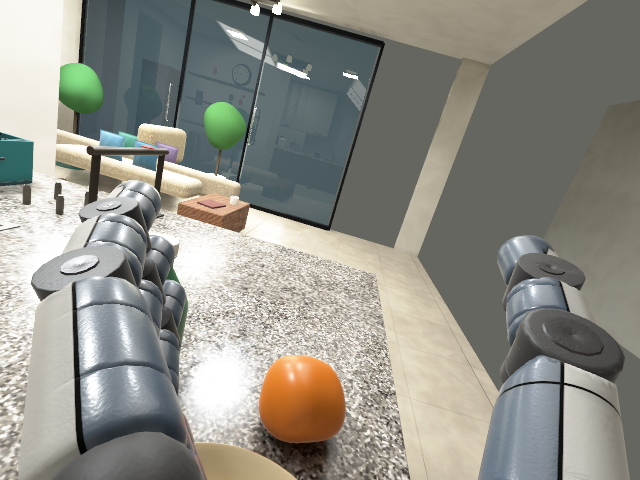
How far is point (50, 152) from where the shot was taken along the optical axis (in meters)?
2.375

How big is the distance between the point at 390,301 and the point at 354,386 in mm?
2893

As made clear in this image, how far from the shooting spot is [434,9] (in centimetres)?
357.6

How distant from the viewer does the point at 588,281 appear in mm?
4830

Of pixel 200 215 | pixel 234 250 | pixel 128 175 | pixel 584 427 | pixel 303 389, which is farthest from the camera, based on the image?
pixel 128 175

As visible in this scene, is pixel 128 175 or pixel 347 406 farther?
pixel 128 175

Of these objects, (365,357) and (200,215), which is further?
(200,215)

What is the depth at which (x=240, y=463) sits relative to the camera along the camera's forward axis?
0.337 m

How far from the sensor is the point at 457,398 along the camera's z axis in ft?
7.052

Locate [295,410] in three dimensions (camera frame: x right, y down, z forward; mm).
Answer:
(-30, 207, 397)

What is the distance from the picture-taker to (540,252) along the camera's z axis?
118 millimetres

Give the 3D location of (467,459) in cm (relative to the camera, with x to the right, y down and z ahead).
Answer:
(76.2, 113.4, 169.1)

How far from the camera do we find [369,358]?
2.211 ft

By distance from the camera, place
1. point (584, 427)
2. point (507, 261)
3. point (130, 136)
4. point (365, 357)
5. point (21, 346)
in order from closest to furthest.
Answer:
point (584, 427), point (507, 261), point (21, 346), point (365, 357), point (130, 136)

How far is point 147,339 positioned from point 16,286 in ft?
2.417

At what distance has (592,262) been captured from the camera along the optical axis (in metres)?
4.860

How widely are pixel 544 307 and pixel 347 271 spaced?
104.1 cm

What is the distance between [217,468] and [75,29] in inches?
271.05

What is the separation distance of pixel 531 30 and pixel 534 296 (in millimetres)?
4542

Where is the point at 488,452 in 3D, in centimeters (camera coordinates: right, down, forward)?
(3.4, 4.3, 6.6)

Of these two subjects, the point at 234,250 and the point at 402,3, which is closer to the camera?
the point at 234,250

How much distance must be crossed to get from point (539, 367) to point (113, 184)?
5470mm

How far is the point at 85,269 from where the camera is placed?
0.069 meters
